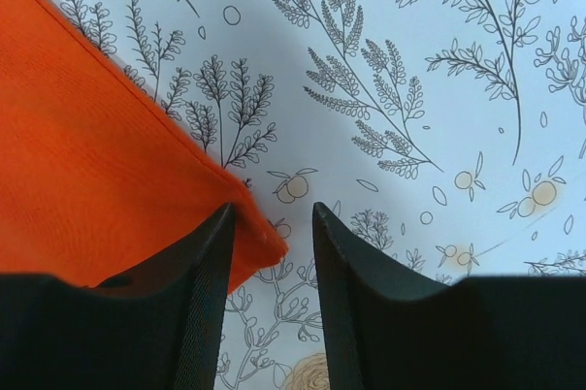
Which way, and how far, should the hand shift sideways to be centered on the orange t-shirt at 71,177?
left: 7.4 cm
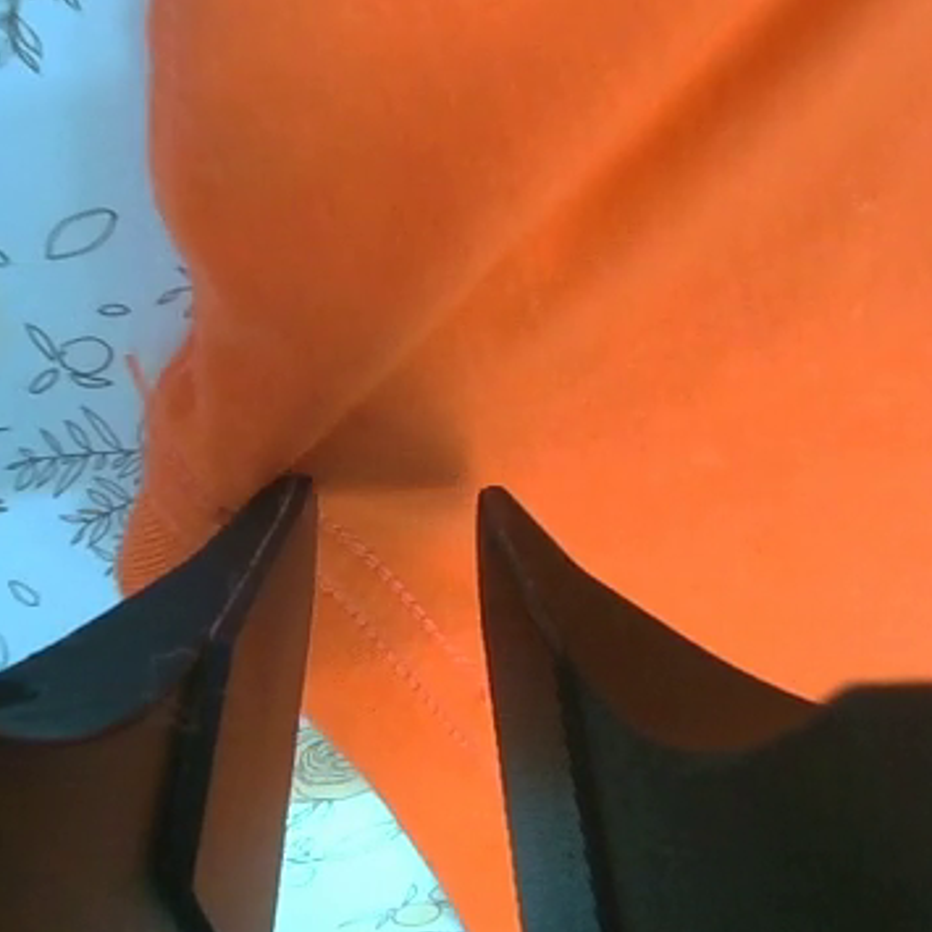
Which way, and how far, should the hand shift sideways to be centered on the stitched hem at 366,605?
left: 0.4 cm
